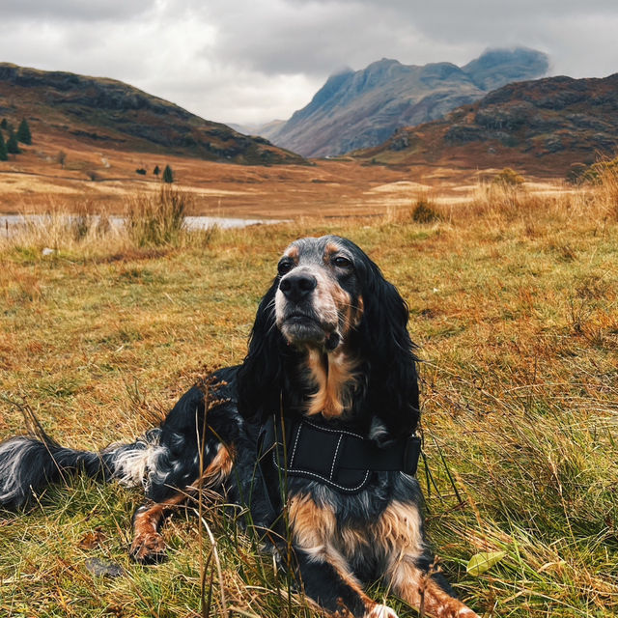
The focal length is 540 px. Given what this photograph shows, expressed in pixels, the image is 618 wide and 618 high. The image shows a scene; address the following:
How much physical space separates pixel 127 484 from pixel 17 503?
598 mm

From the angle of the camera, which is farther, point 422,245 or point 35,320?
point 422,245

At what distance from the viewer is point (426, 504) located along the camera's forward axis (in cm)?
265

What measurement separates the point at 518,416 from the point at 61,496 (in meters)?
2.64

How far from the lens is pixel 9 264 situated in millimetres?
11672

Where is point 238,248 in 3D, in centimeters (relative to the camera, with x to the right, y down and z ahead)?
(-163, -138, 1232)

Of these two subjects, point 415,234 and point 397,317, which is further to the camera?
point 415,234

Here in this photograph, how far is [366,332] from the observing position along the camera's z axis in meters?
2.55

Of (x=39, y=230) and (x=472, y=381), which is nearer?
(x=472, y=381)

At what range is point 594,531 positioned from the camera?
2170mm

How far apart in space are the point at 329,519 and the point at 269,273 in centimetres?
794

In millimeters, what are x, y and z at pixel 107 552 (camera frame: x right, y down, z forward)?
(-967, 1171, 2580)

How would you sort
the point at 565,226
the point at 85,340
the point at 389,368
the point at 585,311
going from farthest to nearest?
the point at 565,226 → the point at 85,340 → the point at 585,311 → the point at 389,368

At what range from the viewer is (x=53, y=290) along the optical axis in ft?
31.8

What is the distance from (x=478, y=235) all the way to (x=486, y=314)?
484 centimetres

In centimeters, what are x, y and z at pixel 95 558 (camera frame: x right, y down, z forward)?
(-102, 119, 256)

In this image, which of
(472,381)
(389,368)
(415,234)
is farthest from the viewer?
(415,234)

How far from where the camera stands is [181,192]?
14430 millimetres

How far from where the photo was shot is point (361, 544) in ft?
7.51

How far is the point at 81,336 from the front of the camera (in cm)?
714

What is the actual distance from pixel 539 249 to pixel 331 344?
7172mm

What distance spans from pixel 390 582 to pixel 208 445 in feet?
4.43

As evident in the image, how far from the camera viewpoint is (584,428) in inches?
109
